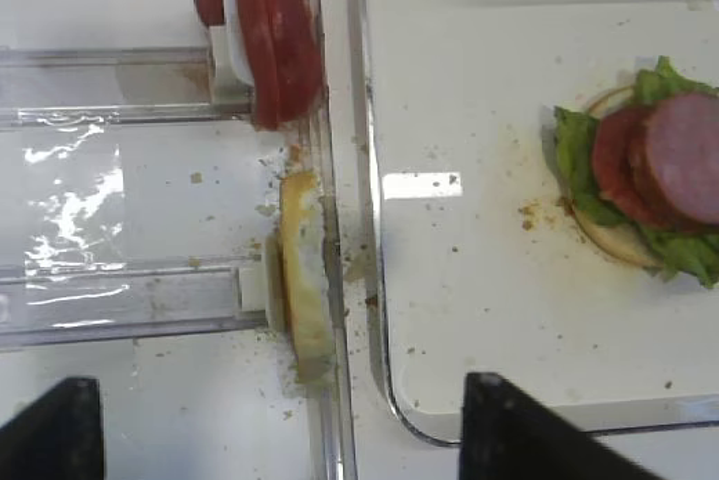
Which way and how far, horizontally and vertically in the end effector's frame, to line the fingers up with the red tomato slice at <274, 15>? left: 0.1 cm / up: 6.4 cm
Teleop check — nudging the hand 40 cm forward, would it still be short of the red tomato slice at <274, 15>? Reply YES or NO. NO
